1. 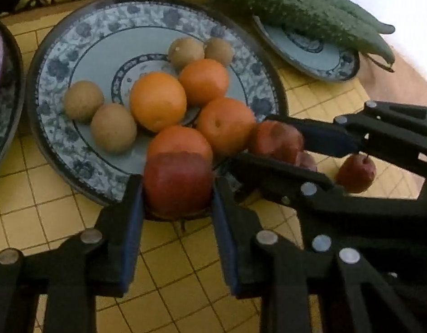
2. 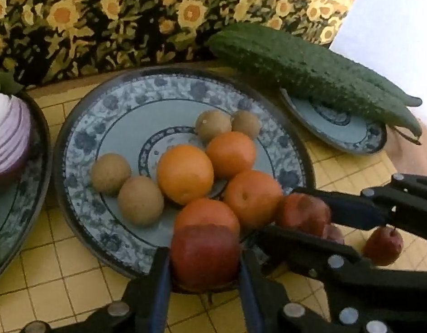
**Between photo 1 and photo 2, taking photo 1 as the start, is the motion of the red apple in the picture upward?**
no

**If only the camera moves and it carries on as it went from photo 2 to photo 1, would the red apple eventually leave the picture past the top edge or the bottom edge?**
the top edge

